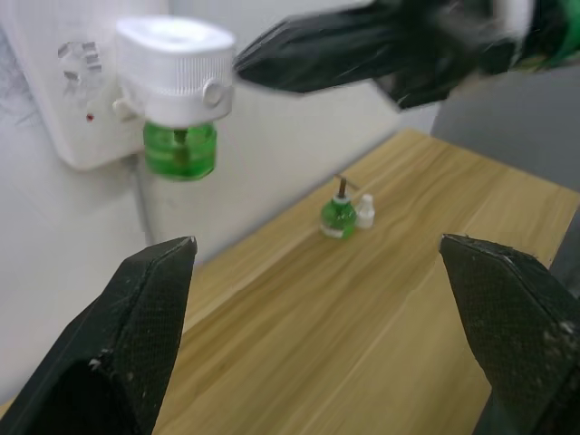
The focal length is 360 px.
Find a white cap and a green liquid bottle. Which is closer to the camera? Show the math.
White cap: pixel (364, 211), depth ≈ 44.0 cm
Green liquid bottle: pixel (179, 149), depth ≈ 19.0 cm
Compare the depths: 19.0 < 44.0
Closer: green liquid bottle
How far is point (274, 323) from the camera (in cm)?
34.0
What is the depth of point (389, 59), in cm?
15.1
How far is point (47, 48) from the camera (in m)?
0.163
